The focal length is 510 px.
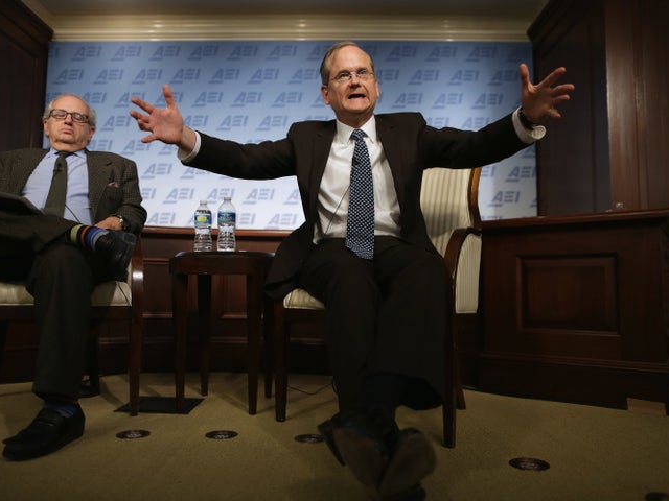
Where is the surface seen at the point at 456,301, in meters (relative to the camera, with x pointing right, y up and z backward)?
(0.42, -0.17, -1.75)

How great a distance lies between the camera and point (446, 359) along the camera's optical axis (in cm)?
142

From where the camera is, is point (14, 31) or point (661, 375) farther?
point (14, 31)

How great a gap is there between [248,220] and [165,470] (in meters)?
2.66

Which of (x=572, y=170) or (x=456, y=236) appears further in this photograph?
(x=572, y=170)

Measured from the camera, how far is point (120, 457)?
1.32 metres

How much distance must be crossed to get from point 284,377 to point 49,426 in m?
0.72

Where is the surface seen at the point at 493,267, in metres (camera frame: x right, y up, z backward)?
(0.75, -0.08, -2.40)

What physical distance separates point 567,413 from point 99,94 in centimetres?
379

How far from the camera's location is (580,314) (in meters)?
2.18

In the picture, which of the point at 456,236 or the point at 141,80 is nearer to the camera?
the point at 456,236

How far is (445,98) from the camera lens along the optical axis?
3.90 m

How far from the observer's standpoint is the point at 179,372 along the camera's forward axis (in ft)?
6.17

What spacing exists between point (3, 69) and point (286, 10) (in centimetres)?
205

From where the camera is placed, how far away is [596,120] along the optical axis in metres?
3.19

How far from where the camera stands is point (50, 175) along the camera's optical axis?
2.07 meters

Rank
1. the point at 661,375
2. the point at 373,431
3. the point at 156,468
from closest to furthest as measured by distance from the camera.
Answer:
the point at 373,431, the point at 156,468, the point at 661,375

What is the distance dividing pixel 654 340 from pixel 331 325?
147cm

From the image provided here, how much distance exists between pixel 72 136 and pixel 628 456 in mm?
2318

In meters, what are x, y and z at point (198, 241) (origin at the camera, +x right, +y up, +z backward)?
(-0.74, 0.05, -2.76)

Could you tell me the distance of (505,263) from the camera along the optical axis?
2.37m

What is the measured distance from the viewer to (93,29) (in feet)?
12.9

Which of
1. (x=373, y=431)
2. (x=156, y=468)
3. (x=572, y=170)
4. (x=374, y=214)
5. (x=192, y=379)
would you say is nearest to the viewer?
(x=373, y=431)
